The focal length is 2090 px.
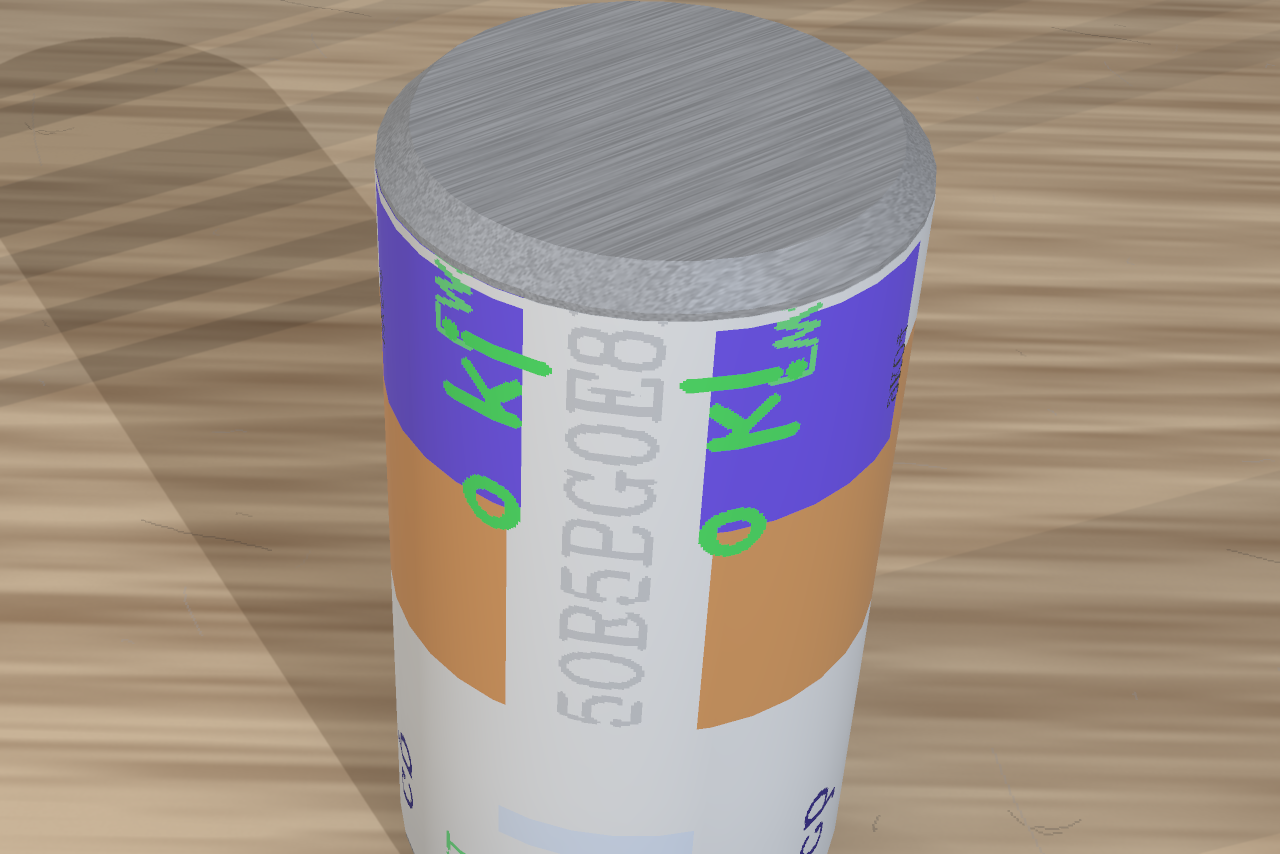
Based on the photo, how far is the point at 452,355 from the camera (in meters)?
0.235

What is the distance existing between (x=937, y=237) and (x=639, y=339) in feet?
0.772

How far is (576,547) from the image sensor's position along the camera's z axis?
0.243 m

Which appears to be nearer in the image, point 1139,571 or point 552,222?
point 552,222

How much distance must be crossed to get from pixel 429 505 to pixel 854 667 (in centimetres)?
6.6

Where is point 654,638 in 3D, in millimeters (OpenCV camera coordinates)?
(2, 25, 251)

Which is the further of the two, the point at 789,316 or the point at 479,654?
the point at 479,654

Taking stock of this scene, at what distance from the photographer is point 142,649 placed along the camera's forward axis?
34.2 centimetres

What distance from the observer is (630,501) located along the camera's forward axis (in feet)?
0.779

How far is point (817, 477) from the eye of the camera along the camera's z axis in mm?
244

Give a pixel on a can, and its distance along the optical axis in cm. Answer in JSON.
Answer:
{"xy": [639, 425], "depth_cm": 23.0}

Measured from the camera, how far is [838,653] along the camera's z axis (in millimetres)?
272

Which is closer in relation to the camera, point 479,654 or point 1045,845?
point 479,654

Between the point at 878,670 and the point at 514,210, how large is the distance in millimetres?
145

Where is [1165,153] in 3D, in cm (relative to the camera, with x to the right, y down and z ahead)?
(12.0, -6.3, 47.8)

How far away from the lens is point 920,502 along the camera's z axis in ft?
1.246

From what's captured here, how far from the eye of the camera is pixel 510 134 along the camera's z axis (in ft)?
0.787

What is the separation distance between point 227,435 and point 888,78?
0.196m
